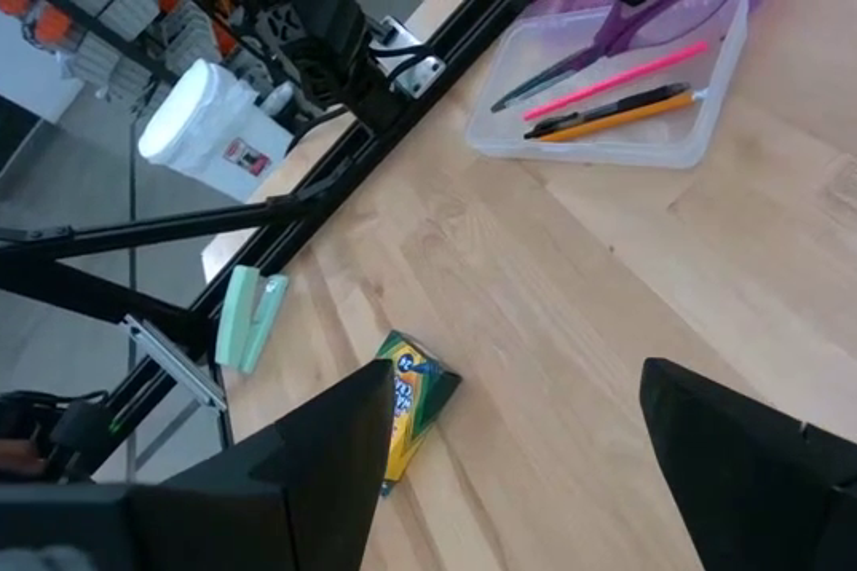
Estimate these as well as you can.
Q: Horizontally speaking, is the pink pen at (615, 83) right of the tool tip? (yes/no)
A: Yes
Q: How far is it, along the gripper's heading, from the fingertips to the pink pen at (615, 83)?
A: 14.6 inches
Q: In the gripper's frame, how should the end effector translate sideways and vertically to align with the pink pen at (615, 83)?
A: 4.5 inches right, 2.6 inches up
